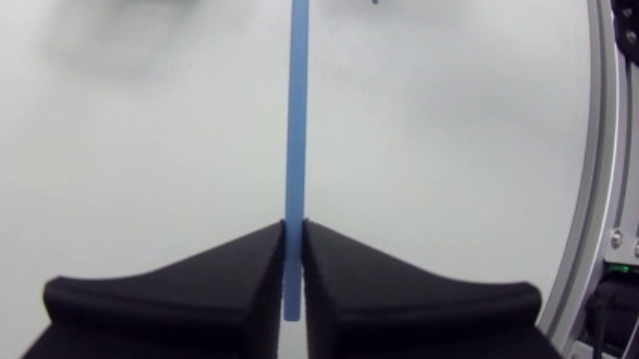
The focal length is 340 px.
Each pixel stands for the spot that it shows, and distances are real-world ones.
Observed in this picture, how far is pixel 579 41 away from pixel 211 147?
348 millimetres

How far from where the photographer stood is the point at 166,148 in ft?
0.746

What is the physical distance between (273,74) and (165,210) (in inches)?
4.89

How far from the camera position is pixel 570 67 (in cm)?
23.9

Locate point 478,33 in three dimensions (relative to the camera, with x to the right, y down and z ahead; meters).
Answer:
(0.132, -0.114, 0.238)

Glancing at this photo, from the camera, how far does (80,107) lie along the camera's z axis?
228 millimetres

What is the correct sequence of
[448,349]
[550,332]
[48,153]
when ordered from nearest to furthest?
1. [448,349]
2. [550,332]
3. [48,153]

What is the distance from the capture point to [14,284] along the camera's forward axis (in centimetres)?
21.5

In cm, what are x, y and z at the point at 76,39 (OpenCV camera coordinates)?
(-21.9, -12.1, 23.2)

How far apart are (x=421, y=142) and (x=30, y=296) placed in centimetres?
35.8

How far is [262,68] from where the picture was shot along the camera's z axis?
9.15 inches

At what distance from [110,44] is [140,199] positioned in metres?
0.136

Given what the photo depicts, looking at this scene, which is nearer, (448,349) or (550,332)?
(448,349)

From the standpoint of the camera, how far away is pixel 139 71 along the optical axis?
0.756 feet

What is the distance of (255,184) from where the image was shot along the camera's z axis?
0.227 metres

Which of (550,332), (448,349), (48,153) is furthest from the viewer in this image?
(48,153)

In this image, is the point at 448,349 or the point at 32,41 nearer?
the point at 448,349

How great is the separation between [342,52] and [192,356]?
0.229m

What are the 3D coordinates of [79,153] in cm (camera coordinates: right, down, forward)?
(-19.2, -1.7, 22.5)

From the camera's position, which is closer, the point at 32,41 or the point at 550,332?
the point at 550,332

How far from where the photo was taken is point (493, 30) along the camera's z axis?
239 mm

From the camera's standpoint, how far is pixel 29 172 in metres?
0.223

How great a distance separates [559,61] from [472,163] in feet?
0.461
